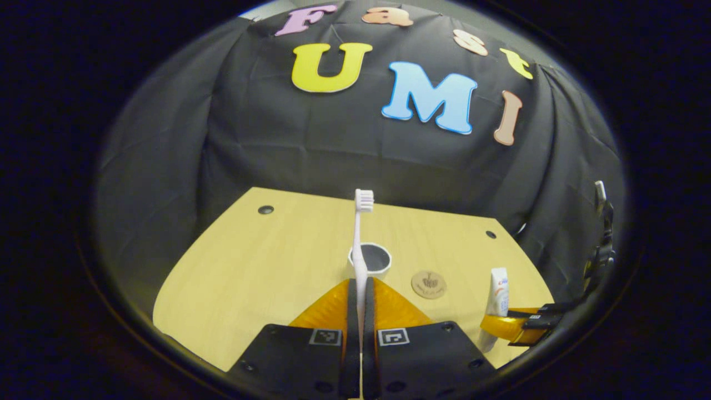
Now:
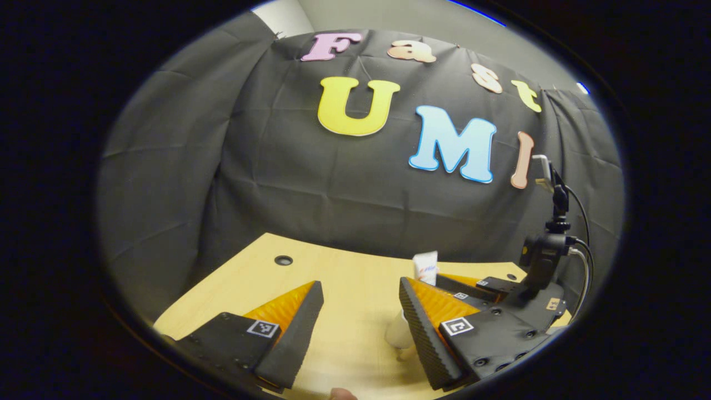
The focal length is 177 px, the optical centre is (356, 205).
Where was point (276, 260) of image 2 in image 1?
[260, 210]
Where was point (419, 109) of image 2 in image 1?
[392, 65]
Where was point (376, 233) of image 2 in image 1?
[353, 180]
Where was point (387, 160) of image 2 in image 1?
[360, 112]
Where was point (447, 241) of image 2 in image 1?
[426, 187]
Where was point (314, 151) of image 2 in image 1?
[289, 110]
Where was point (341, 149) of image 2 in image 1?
[314, 104]
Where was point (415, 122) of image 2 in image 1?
[388, 76]
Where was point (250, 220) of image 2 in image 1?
[238, 177]
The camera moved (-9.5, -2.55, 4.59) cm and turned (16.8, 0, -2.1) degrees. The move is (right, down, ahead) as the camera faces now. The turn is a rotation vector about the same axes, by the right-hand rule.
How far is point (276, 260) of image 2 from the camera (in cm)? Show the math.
Match in image 1: (260, 210)
Lens distortion: too large to triangulate
Estimated depth ~ 49.2 cm
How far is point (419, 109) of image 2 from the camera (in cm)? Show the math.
Match in image 1: (392, 65)
Lens distortion: too large to triangulate
Estimated depth ~ 58.7 cm
